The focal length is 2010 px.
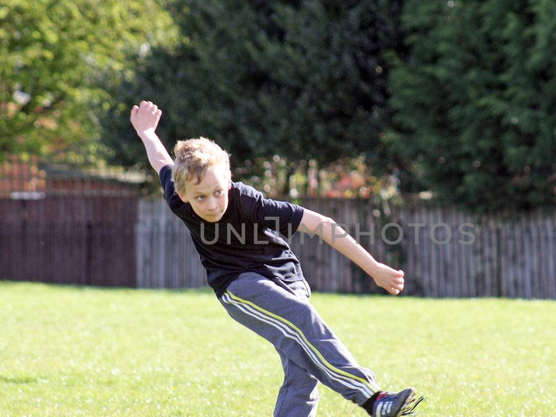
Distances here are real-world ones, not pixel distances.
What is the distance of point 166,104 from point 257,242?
33.7 m

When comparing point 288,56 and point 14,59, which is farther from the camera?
point 14,59

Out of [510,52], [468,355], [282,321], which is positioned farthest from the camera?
[510,52]

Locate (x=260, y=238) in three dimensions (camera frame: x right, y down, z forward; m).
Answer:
(-0.09, 0.15, 9.94)

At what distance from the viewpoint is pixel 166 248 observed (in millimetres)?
46460

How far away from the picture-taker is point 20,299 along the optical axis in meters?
35.7

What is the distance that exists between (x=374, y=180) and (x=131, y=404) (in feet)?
103

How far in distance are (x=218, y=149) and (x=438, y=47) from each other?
27.7 m

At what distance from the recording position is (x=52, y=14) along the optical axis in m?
54.6

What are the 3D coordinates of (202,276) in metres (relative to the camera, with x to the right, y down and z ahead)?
(-1.70, 1.53, 45.02)

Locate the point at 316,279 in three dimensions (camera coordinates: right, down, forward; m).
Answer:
(0.86, 1.56, 44.26)

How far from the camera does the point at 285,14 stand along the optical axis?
39.8 meters

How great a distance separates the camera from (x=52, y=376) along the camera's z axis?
55.5 feet

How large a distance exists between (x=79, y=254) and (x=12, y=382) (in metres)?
31.9

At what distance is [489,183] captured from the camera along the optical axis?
37815mm

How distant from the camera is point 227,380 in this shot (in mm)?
16520

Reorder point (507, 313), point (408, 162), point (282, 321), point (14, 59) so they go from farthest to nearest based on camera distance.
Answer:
point (14, 59), point (408, 162), point (507, 313), point (282, 321)

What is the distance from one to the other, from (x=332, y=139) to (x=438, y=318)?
13477 millimetres

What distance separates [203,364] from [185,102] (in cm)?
2429

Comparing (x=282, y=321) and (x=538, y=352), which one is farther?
(x=538, y=352)

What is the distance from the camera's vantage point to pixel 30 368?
702 inches

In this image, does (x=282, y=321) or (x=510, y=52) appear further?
(x=510, y=52)

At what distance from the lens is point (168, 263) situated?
46393 mm
